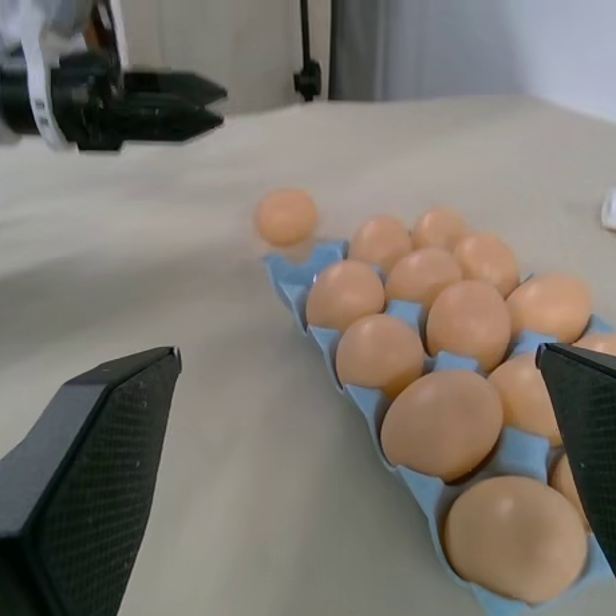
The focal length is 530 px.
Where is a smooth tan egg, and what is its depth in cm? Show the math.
Pixel: (513, 534)
Opposite edges: (493, 591), (541, 484)
Apparent size = √((541 - 493)² + (591 - 484)²) = 117 px
Physical size ≈ 4.0 cm
Distance = focal length · physical size / apparent size = 530 · 4.0 / 117 = 18.1 cm
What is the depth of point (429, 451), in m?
0.212
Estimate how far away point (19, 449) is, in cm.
6.4
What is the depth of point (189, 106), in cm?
33.9
